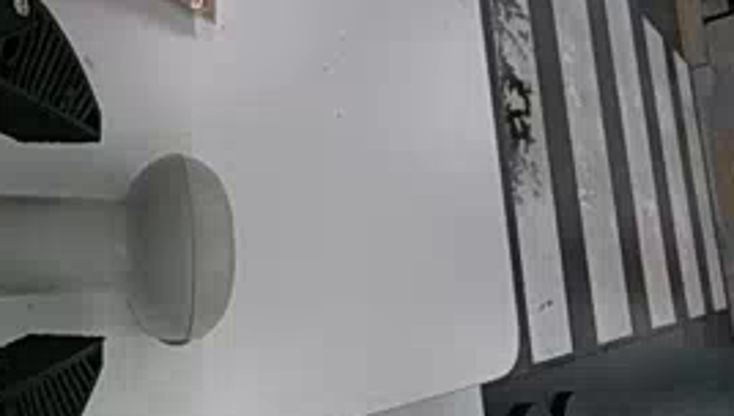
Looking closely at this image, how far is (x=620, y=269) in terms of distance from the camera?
3337 mm

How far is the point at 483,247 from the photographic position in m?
0.493

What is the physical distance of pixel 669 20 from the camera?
5.522 metres

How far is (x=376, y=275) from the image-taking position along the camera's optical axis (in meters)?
0.378

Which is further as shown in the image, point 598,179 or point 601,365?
point 598,179

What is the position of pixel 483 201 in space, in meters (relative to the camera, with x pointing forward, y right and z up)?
(0.506, 0.094, 0.005)

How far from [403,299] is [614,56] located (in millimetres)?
3942

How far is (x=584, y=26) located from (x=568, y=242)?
1407 millimetres

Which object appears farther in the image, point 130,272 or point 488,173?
point 488,173

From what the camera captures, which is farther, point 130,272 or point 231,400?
point 231,400

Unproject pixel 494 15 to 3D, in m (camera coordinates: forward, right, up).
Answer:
(2.553, 0.512, 0.792)

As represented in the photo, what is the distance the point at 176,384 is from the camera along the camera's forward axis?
25.2cm

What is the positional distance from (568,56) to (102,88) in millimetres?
3249

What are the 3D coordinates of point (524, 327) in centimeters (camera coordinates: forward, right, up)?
(230.6, 58.6, -45.3)

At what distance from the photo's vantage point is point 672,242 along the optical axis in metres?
4.342

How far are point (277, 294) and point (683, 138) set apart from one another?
18.157 feet

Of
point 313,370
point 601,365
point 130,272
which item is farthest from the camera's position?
point 601,365

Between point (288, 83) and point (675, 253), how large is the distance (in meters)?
4.560

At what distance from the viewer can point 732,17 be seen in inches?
232.34

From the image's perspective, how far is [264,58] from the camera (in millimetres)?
331

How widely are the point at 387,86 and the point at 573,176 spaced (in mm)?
2734

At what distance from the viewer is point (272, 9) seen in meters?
0.343

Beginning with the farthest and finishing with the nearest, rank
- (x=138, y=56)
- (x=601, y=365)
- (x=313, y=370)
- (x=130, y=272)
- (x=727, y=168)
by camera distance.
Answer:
(x=727, y=168), (x=601, y=365), (x=313, y=370), (x=138, y=56), (x=130, y=272)
